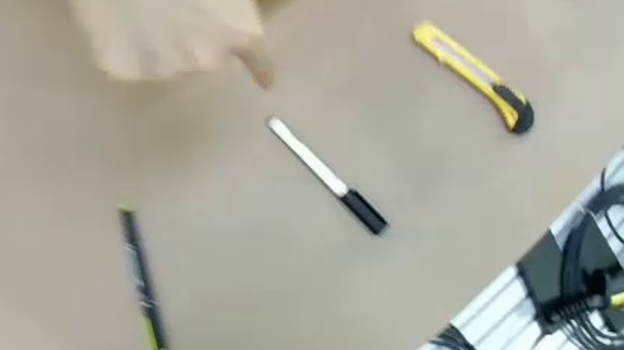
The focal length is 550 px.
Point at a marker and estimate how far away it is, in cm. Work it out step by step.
Pixel: (352, 199)
Edges: (271, 118), (382, 229)
Apparent span = √((382 - 271)² + (229 - 118)²) = 157 px
Physical span ≈ 13.6 cm
Depth = focal length · physical span / apparent span = 550 · 13.6 / 157 = 47.6 cm
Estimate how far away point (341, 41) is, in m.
0.473
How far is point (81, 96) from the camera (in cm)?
46.9
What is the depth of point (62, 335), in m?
0.465
